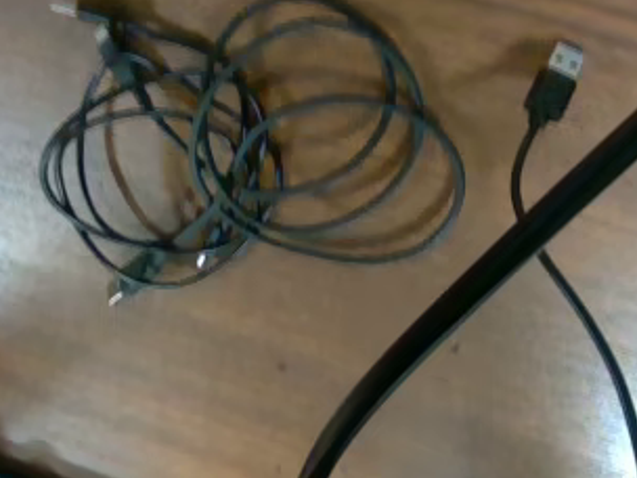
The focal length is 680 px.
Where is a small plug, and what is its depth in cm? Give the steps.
Location: (558, 78)
Edge pixels: (536, 125), (572, 45)
Apparent size = √((572 − 536)² + (125 − 45)²) = 88 px
Actual size ≈ 3.2 cm
Depth = focal length × actual size / apparent size = 680 × 3.2 / 88 = 24.7 cm
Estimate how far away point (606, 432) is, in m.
0.313
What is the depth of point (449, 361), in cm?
32.1
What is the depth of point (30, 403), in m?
0.404
